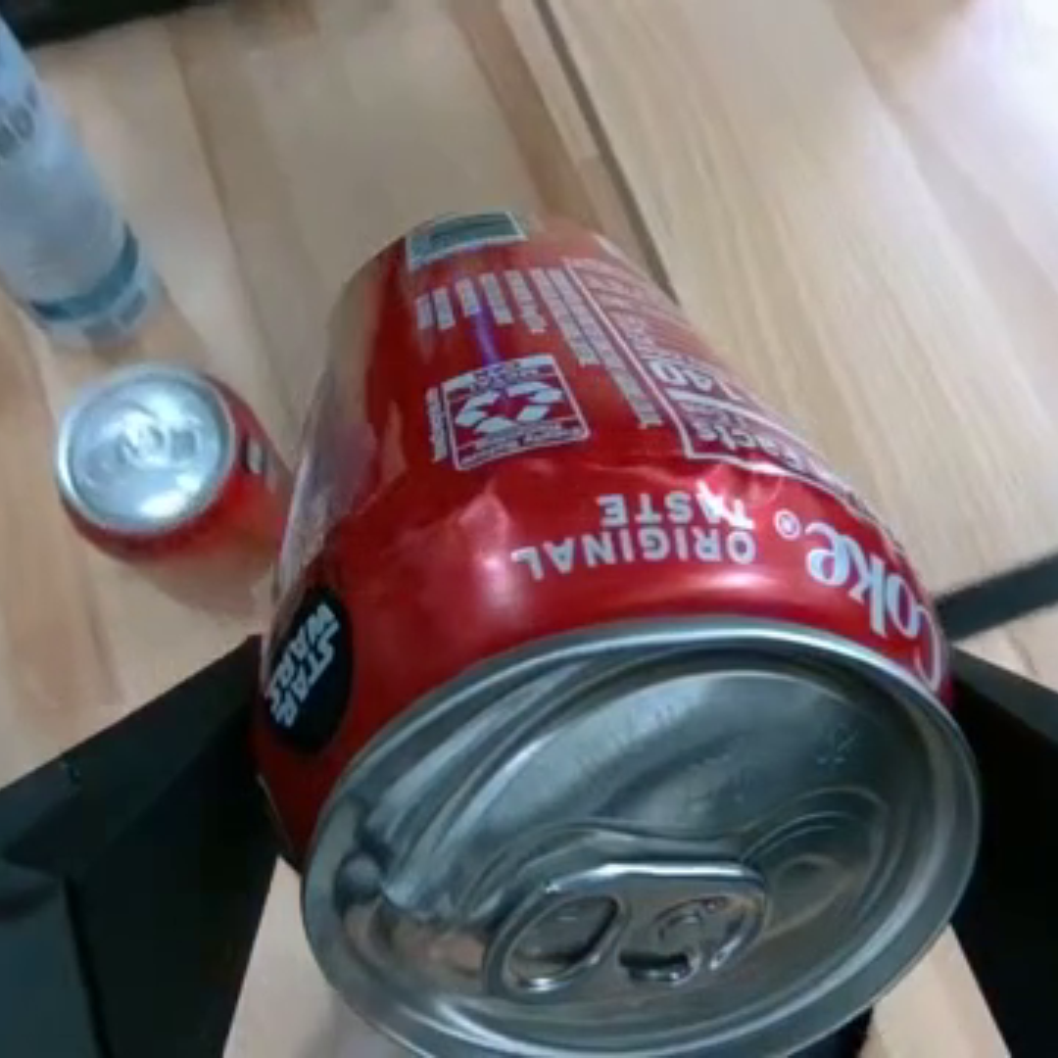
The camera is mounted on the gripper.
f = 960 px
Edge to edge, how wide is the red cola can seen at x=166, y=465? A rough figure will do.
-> 6cm
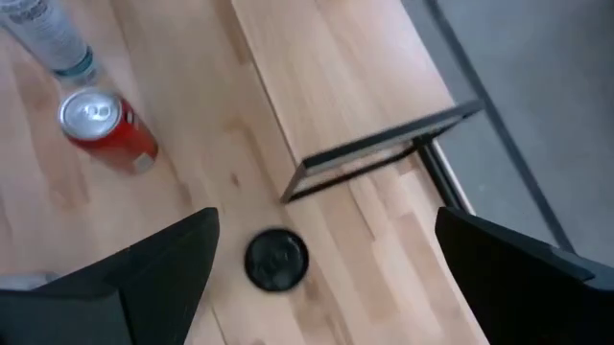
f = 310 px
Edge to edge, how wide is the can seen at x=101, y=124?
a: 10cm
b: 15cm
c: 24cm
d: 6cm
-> d
